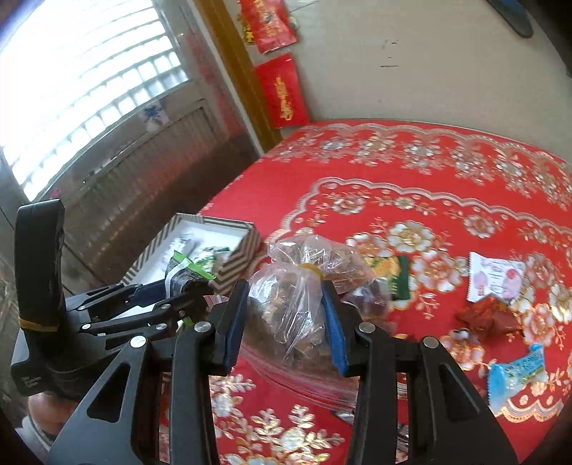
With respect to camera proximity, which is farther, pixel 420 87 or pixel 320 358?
pixel 420 87

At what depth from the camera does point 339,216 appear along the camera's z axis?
12.04 inches

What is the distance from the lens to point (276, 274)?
11.4 cm

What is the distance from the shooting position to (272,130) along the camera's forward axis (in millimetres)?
770

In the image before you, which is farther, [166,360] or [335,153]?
[335,153]

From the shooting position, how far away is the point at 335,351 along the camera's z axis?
76 millimetres

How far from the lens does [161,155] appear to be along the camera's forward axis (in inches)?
21.57

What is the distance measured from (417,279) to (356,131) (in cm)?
43.4

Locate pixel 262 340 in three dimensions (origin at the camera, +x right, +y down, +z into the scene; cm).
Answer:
(-1.1, 5.5, 10.4)

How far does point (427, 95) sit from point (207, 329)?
63.0 cm

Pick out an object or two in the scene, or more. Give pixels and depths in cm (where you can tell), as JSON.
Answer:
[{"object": "pouch", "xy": [182, 268], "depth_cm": 17.4}, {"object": "striped box", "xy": [236, 261], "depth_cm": 27.9}, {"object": "clear bag", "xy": [293, 304]}]

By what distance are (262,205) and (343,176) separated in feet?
0.507

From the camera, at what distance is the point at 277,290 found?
0.358 feet

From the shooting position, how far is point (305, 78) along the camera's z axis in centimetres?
55.8

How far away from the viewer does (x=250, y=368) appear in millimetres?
196

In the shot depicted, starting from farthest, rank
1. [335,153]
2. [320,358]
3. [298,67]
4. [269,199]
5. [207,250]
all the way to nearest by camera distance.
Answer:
[298,67] > [335,153] > [269,199] > [207,250] > [320,358]

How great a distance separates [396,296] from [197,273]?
0.188m

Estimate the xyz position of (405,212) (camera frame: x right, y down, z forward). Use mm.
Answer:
(167, -29, 268)
